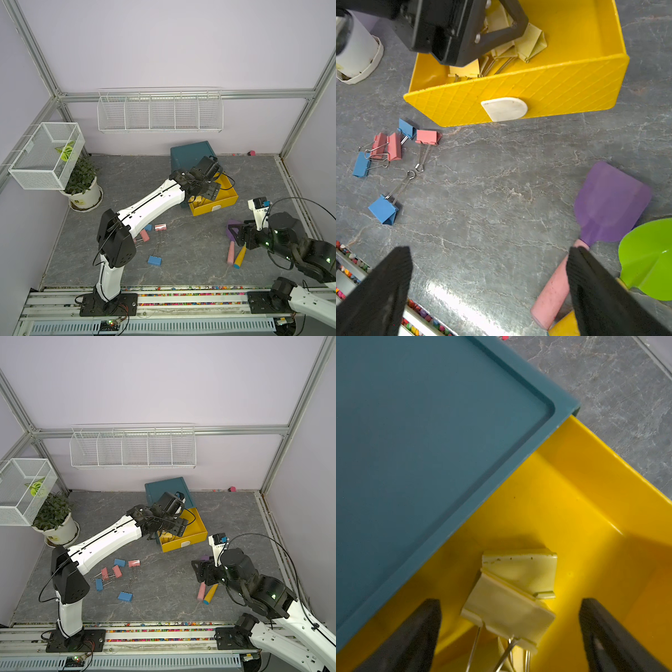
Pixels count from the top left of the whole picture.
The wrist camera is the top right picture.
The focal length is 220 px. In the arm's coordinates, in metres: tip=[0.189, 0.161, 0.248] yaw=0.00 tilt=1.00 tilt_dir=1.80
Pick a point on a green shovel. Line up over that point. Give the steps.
Green shovel: at (666, 258)
Going straight down, the gripper lands at: (546, 264)
Error right in the picture ~ 0.136 m
Error up in the picture ~ 0.007 m
Picture right, in the arm's axes = (cos(yaw), sin(yaw)) = (cos(0.00), sin(0.00)) = (1.000, 0.000)
Picture up, in the arm's axes = (-sin(yaw), cos(yaw)) = (0.000, 1.000)
Move = error right * picture right + error up * picture up = 0.136 * (1.000, 0.000) + 0.007 * (0.000, 1.000) = (0.136, 0.007) m
New position = tip + move = (0.189, 0.161) + (0.136, 0.007) = (0.325, 0.168) m
Length of the move = sqrt(0.136**2 + 0.007**2) = 0.136 m
Lined up to begin with (within 0.02 m)? 0.136 >= 0.02, so no
